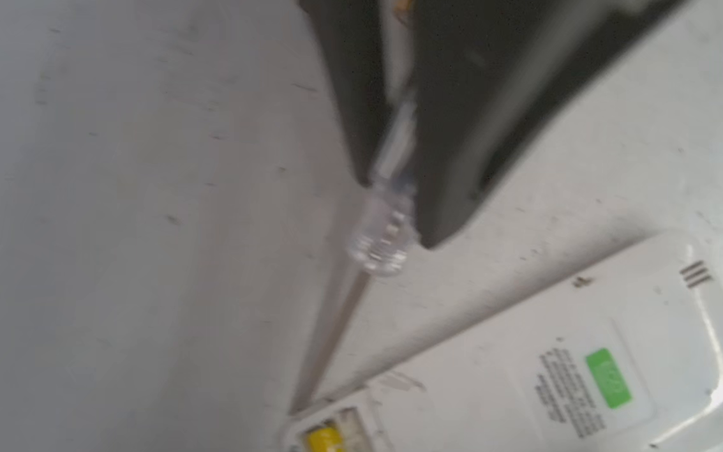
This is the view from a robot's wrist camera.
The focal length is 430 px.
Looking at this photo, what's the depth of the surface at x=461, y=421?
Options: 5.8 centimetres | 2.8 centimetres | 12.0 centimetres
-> 12.0 centimetres
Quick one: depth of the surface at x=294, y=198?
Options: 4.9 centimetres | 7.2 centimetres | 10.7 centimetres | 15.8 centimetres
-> 15.8 centimetres
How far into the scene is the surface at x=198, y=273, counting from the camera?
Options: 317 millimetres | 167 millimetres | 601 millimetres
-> 167 millimetres
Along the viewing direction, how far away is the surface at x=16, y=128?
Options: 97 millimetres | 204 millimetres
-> 204 millimetres
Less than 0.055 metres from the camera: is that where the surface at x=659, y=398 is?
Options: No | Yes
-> No
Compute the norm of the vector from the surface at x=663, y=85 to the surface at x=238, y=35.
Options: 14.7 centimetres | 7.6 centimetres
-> 14.7 centimetres
